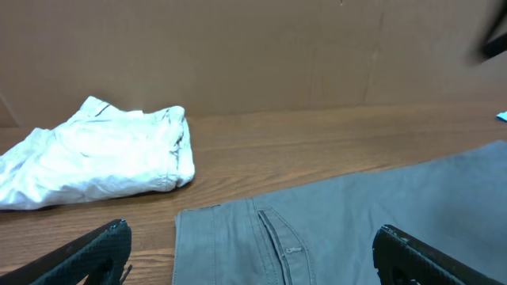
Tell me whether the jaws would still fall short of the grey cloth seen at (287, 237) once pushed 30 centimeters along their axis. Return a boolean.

false

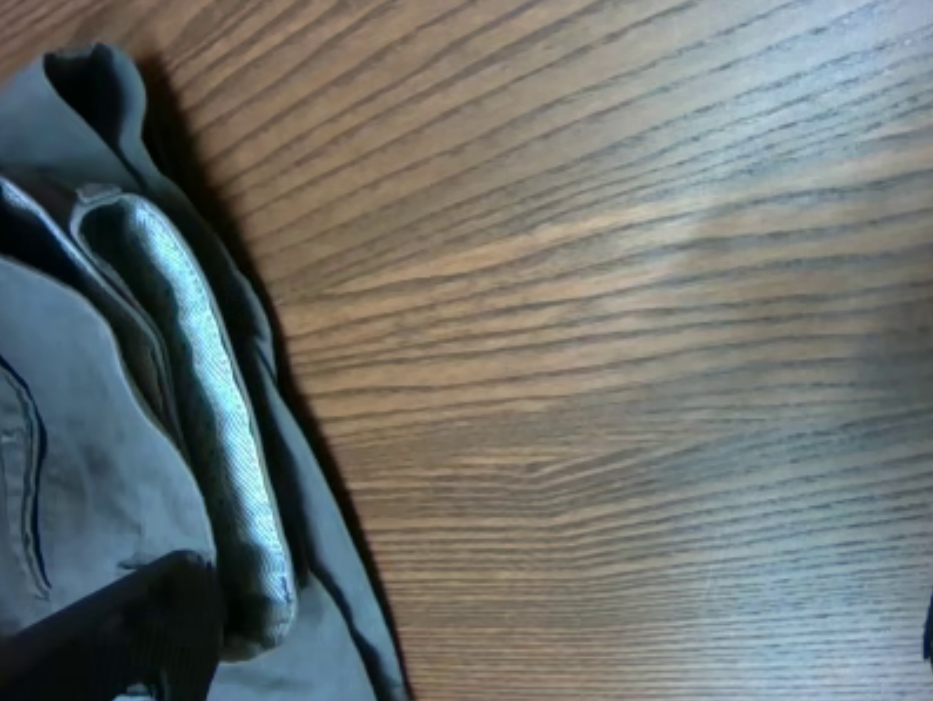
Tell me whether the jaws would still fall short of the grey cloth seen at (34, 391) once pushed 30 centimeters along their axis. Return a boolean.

false

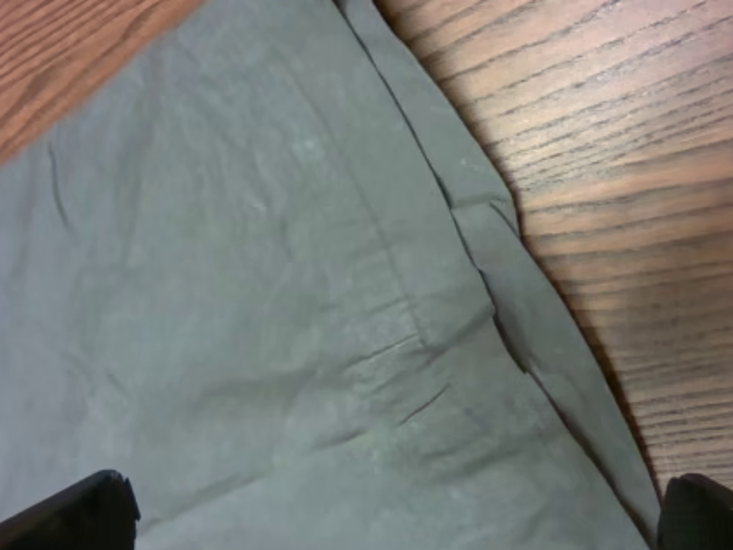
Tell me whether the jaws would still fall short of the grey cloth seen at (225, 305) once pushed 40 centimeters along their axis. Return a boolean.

false

